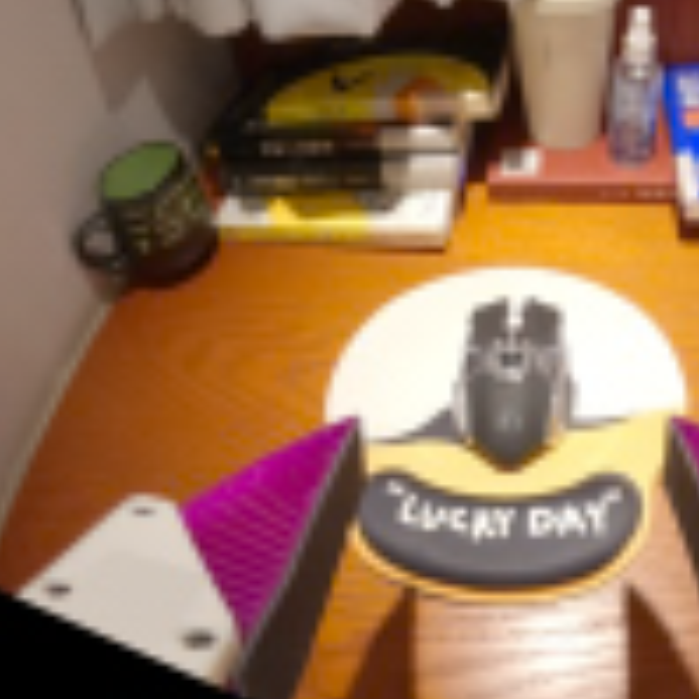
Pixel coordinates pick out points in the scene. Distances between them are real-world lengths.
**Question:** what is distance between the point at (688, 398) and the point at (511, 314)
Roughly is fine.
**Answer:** 14cm.

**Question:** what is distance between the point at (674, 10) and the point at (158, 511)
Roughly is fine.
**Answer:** 58cm.

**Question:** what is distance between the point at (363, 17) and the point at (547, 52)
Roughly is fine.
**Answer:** 17cm.

